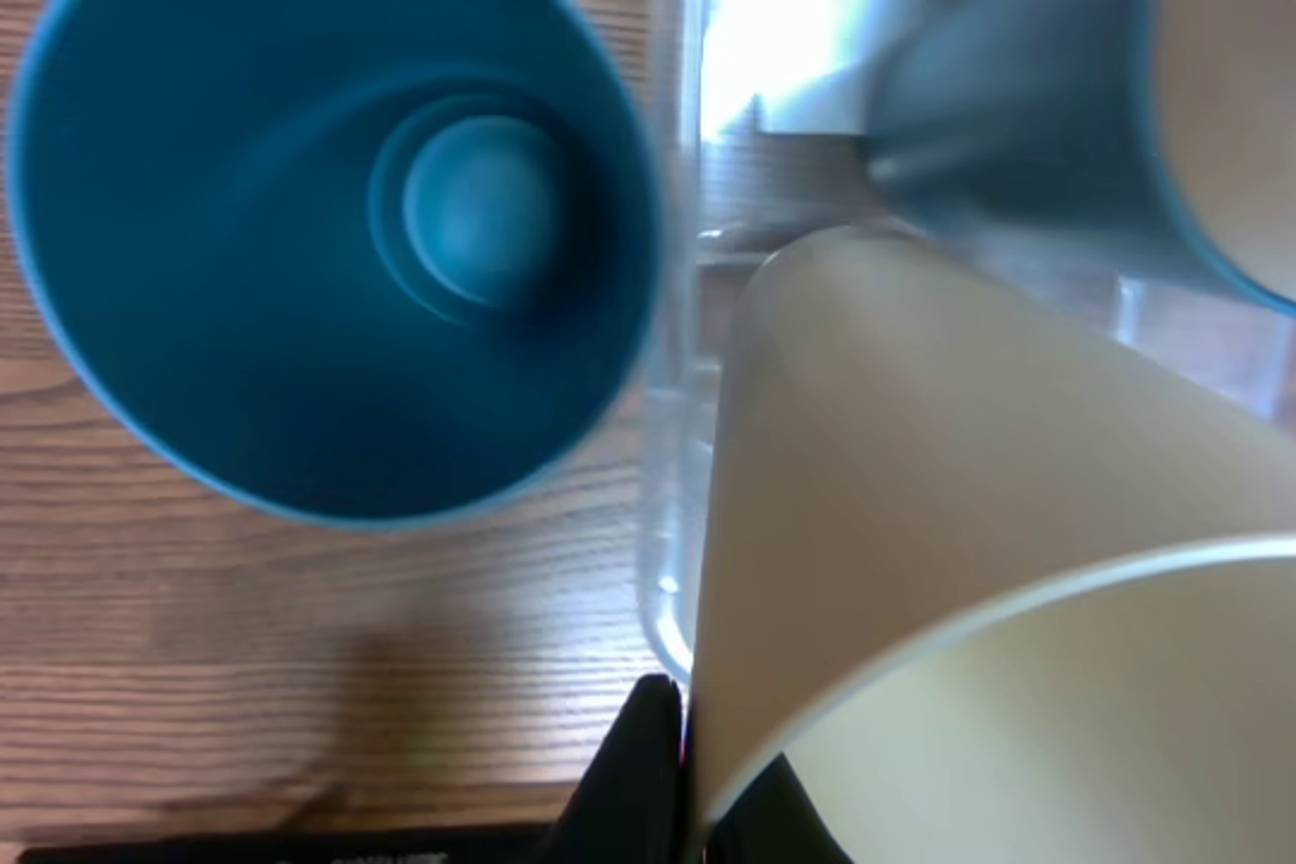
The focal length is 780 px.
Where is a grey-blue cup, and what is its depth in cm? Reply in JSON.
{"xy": [337, 181], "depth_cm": 20.7}
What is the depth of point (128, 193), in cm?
12.3
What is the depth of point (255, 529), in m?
0.290
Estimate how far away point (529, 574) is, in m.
0.307
